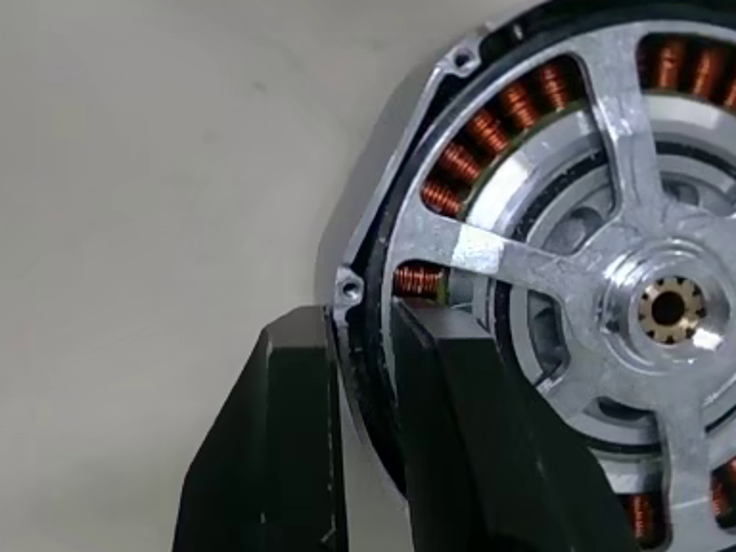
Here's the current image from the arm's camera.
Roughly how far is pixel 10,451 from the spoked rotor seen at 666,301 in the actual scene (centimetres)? About 10.5 centimetres apart.
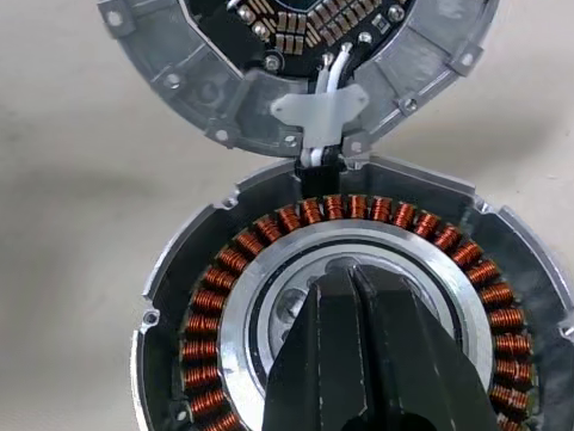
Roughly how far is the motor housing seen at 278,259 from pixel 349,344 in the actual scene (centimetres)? About 4.3 centimetres apart.
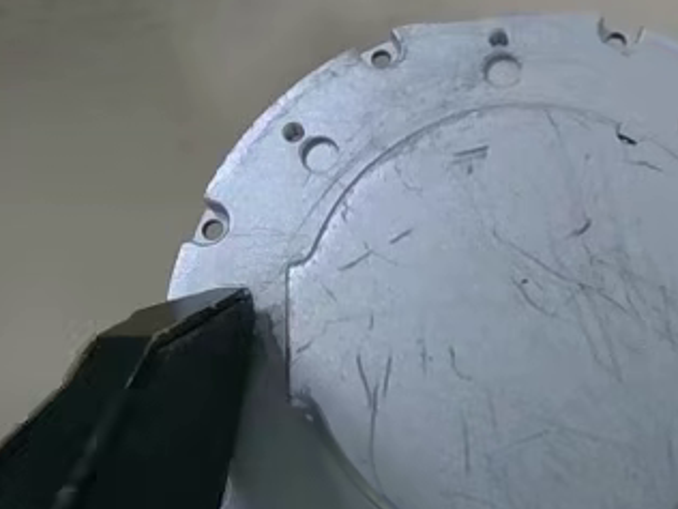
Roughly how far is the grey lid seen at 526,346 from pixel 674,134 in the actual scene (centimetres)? About 3.2 centimetres apart.
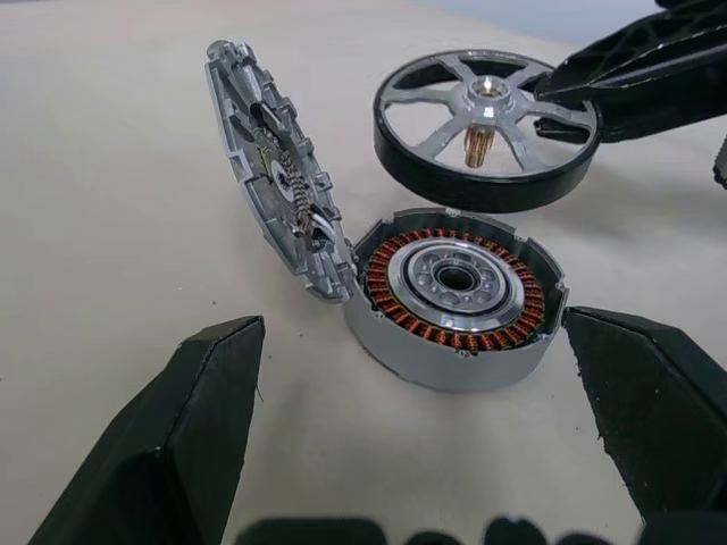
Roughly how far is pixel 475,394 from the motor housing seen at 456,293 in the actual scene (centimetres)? About 3.6 centimetres apart.
